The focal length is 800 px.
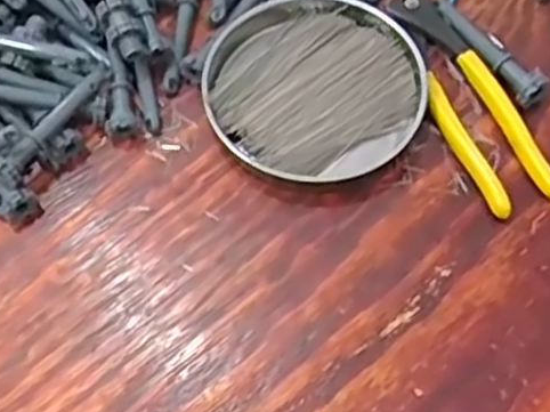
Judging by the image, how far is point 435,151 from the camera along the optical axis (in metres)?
0.495

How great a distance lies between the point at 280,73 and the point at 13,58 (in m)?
0.169

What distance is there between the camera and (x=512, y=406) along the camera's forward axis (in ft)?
1.402

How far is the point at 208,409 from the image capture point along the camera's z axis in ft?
1.404

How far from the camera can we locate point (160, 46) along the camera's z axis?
50.1 centimetres

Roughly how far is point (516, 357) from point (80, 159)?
0.921 feet

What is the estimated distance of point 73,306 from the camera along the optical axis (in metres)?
0.450

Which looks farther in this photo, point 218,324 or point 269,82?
point 269,82

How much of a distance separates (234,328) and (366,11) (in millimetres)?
222

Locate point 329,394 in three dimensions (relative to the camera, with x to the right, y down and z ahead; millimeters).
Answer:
(29, 101, 431)

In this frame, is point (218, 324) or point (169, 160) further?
point (169, 160)

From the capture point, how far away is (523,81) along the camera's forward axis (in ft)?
1.639

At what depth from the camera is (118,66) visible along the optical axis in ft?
1.638

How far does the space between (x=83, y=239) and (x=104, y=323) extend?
0.055 m

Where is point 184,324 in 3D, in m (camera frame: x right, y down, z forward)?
(-0.051, 0.067, 0.450)

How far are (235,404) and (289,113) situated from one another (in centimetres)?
17.7

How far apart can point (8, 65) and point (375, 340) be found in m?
0.280

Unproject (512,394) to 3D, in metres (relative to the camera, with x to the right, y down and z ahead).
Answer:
(0.126, 0.100, 0.430)

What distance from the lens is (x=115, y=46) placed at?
1.622 feet

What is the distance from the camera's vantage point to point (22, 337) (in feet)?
1.453
